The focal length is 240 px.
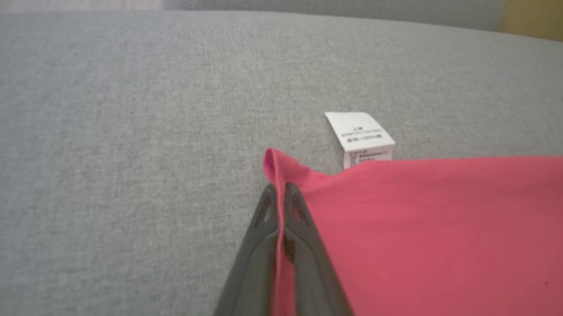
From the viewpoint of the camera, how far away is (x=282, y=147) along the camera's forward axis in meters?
0.12

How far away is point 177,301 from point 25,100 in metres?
0.13

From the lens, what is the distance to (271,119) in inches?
5.11

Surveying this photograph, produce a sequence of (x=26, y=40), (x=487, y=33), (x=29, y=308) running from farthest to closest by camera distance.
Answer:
(x=487, y=33)
(x=26, y=40)
(x=29, y=308)

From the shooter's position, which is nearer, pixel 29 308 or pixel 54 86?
pixel 29 308

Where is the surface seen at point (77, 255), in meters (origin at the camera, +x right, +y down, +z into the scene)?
(-0.078, 0.037, 0.087)

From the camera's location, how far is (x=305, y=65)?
15.7 cm

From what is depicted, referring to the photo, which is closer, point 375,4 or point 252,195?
point 252,195

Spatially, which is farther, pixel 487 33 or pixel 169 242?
pixel 487 33

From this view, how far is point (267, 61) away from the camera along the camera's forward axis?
0.15m

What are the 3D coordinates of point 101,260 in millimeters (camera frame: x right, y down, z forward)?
(-69, 39, 87)

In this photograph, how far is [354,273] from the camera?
0.310ft

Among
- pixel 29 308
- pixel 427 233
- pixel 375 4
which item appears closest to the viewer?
pixel 29 308

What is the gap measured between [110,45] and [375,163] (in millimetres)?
168

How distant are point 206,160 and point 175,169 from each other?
1.4 cm

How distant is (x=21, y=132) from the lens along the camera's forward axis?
0.354ft

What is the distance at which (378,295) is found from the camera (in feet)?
0.30

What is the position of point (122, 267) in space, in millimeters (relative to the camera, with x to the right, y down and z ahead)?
(-60, 42, 87)

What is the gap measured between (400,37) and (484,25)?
34.6cm

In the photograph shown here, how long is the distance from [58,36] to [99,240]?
0.14 m

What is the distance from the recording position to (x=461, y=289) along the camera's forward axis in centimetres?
9.6

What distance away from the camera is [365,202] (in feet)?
0.37

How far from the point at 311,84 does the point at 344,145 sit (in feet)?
0.16
